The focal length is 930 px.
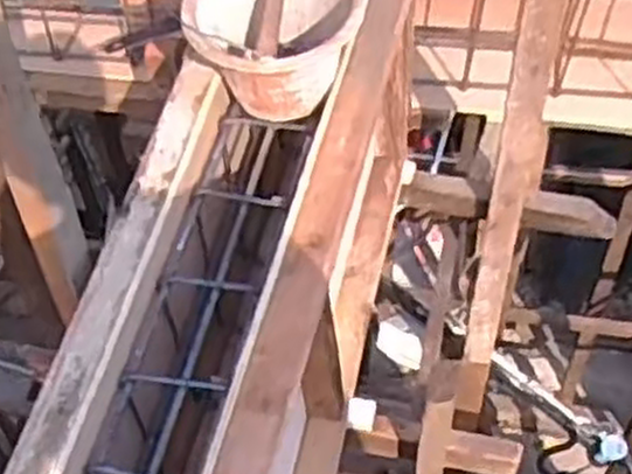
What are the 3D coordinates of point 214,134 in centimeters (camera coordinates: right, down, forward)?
(-15.5, -15.0, 143.2)

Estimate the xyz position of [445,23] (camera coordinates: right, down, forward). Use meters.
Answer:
(0.264, -0.430, 1.999)

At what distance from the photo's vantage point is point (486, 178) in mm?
1831

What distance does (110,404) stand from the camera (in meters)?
1.13

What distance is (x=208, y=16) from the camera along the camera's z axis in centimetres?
141.2

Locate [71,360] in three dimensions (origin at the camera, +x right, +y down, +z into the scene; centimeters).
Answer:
(-30.0, 15.2, 112.2)

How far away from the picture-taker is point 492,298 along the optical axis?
197.3 cm

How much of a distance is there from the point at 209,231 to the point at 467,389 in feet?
3.21

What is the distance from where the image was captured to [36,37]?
7.119ft

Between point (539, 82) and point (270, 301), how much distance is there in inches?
25.78

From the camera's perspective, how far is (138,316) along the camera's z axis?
1.21 m

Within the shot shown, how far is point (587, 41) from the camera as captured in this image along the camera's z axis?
1.92m

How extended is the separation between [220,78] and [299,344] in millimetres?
498

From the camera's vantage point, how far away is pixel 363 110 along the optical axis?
1.36m

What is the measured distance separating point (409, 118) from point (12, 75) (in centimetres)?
97.9

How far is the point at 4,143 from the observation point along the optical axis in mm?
1041

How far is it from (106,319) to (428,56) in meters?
1.10

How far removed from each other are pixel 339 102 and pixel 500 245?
1.898ft
